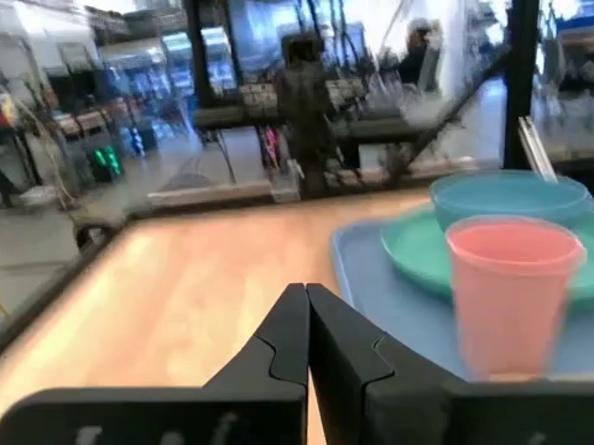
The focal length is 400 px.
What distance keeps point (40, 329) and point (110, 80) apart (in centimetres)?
471.2

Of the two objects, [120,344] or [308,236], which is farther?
[308,236]

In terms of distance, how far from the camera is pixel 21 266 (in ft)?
8.561

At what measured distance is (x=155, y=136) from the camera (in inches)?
184.80

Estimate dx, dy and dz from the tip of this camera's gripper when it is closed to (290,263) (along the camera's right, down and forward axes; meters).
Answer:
(-0.011, 0.036, 0.433)

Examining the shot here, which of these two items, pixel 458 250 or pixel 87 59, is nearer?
pixel 458 250

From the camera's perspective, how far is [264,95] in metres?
0.585

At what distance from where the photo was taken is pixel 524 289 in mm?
285

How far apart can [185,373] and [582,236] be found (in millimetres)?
473

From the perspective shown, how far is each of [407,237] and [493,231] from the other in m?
0.218

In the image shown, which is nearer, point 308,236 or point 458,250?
point 458,250

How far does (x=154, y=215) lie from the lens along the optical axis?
77.0 cm

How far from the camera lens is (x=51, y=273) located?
244.3 cm

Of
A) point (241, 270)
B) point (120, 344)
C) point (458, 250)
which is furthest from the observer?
point (241, 270)

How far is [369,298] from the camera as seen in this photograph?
44.7 cm

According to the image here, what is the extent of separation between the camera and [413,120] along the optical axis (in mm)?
1089

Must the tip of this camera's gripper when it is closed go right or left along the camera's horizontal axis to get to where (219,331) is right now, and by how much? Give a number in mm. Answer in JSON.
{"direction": "left", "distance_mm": 83}

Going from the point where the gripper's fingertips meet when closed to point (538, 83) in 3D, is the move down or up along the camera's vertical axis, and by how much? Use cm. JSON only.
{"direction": "up", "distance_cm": 26.4}

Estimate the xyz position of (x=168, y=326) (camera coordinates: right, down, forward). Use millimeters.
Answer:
(-142, 116, 431)

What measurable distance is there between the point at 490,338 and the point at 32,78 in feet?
16.401

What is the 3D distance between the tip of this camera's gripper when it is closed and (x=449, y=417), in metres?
0.073

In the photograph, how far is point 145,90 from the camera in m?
4.519

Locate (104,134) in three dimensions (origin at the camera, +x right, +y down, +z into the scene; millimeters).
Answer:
(-2194, -1009, 4391)

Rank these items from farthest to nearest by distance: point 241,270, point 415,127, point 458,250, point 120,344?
1. point 415,127
2. point 241,270
3. point 120,344
4. point 458,250

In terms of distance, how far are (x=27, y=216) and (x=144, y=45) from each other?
2258 mm

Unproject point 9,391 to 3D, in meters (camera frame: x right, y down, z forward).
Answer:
(-0.273, 0.160, 0.354)

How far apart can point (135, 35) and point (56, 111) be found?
122.8 centimetres
